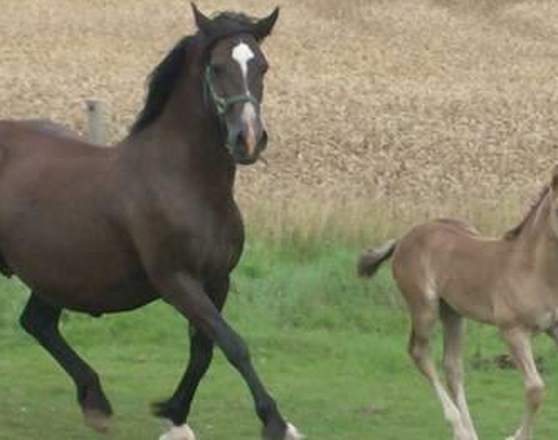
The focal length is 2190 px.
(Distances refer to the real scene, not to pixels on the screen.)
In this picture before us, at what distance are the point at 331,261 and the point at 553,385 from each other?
111 inches

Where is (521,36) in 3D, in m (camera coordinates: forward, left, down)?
(39.94, -4.42, -3.35)

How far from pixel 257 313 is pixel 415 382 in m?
1.88

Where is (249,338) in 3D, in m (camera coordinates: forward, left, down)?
(14.58, 0.20, 0.79)

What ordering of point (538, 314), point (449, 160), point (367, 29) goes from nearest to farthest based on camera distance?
point (538, 314) < point (449, 160) < point (367, 29)

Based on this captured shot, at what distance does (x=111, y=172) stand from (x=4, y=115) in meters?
14.2

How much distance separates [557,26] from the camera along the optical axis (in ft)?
135

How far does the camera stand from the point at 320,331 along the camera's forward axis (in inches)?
585

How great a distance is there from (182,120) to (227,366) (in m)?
3.13

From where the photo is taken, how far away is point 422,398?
13026 mm

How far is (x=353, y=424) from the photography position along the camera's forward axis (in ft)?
40.3

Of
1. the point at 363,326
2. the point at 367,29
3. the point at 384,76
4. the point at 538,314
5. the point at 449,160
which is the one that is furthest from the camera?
the point at 367,29

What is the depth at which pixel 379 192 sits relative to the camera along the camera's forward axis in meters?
19.2

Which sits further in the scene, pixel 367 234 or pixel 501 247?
pixel 367 234

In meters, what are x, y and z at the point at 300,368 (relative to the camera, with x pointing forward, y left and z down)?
(13.97, -0.13, 0.95)

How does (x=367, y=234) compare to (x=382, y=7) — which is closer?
(x=367, y=234)

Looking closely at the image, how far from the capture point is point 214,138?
11.5 meters

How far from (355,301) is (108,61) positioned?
19346 mm

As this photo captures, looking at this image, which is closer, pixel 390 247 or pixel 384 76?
pixel 390 247

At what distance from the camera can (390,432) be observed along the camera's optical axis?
12118 millimetres

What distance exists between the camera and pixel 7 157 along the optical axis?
12.5m

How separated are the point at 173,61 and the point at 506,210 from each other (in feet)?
19.6

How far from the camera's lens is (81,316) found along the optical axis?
15.4m
